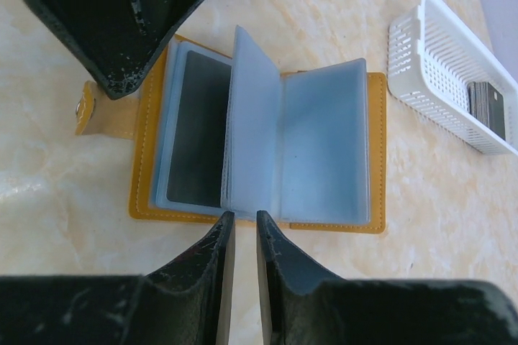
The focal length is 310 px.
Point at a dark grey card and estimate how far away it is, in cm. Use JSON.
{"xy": [197, 156], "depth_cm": 17.2}
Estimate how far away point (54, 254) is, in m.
0.136
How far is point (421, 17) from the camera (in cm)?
27.8
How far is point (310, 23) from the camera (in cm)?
25.0
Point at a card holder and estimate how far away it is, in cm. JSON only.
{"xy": [142, 210], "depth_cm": 15.6}
